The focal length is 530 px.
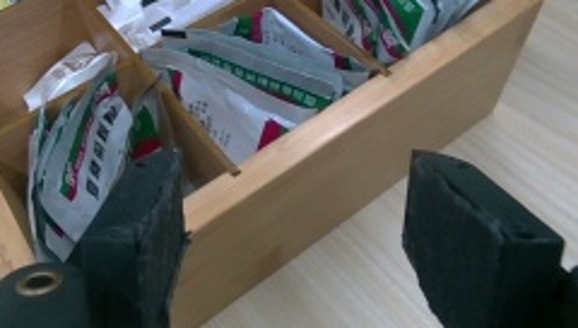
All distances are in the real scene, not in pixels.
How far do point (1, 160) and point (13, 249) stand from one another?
1.95 inches

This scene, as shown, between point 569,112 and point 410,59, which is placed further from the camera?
point 569,112

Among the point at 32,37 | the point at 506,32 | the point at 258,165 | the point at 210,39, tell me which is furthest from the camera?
the point at 32,37

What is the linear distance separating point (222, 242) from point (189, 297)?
2.9 centimetres

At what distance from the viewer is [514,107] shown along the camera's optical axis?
284 mm

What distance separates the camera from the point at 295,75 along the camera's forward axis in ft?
0.64

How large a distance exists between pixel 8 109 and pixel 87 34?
0.06m

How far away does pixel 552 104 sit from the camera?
285 mm

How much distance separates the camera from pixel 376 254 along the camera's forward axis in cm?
23.8

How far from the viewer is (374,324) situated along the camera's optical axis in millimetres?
220

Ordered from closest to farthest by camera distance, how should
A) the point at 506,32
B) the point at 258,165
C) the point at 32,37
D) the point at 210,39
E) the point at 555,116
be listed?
the point at 258,165, the point at 210,39, the point at 506,32, the point at 32,37, the point at 555,116

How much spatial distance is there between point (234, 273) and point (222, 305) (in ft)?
0.07

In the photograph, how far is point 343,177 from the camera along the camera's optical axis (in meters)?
0.21

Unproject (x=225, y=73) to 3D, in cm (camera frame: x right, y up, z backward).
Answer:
(-2.5, 3.4, -19.7)

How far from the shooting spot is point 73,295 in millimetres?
64

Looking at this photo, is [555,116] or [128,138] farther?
[555,116]

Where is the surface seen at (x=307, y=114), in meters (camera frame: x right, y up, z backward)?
(0.006, 0.018, -0.191)

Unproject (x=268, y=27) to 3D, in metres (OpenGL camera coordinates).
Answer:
(-0.009, 0.059, -0.226)

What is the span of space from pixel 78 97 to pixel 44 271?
0.452ft

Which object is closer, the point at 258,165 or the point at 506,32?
the point at 258,165

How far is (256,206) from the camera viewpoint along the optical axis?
0.18m

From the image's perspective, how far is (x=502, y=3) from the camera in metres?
0.22

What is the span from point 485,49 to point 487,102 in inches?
2.12
